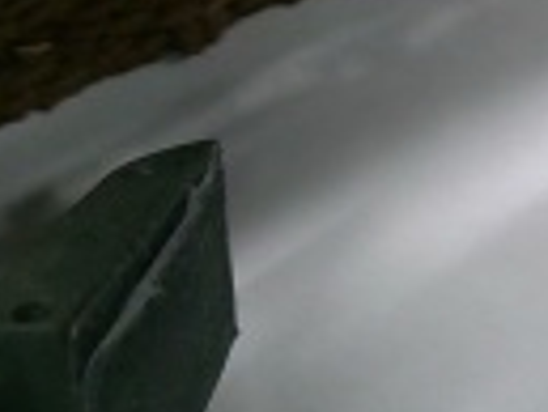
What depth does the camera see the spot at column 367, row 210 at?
Roughly 12.6 centimeters.
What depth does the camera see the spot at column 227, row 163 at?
Roughly 13.0 centimeters.
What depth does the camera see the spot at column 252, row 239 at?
Roughly 12.6 centimeters.
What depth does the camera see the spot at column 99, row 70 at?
Roughly 13.0 centimeters.
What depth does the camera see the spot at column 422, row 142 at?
Roughly 12.9 centimeters.
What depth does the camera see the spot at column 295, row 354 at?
Roughly 12.0 centimeters.
